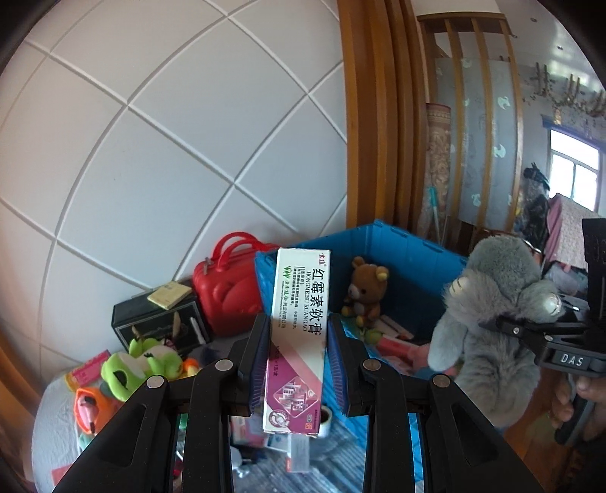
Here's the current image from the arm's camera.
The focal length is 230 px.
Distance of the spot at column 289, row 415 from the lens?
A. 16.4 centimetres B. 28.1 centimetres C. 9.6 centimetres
C

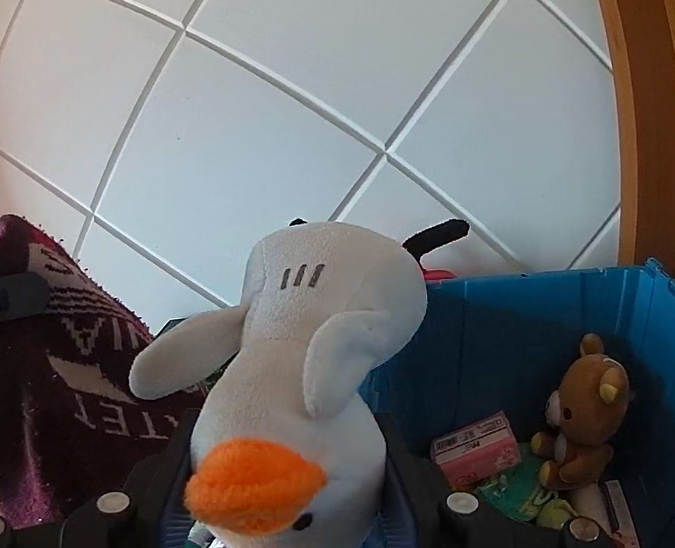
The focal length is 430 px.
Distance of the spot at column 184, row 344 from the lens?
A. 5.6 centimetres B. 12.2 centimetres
B

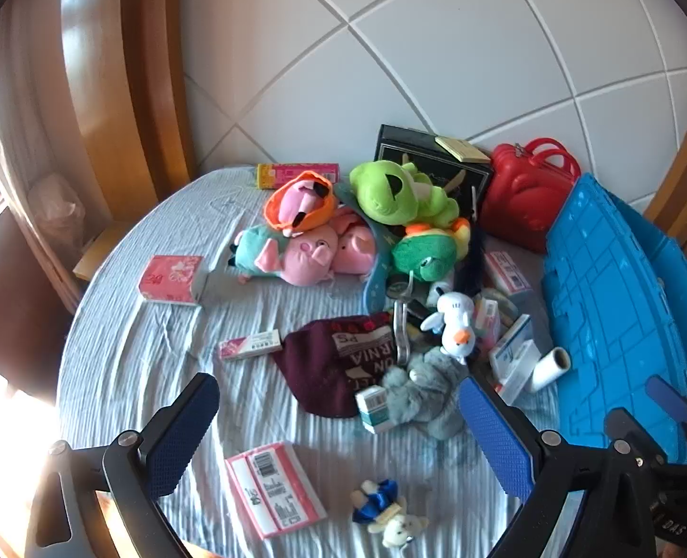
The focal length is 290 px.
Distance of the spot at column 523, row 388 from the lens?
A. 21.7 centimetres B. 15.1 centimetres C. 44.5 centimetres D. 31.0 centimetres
C

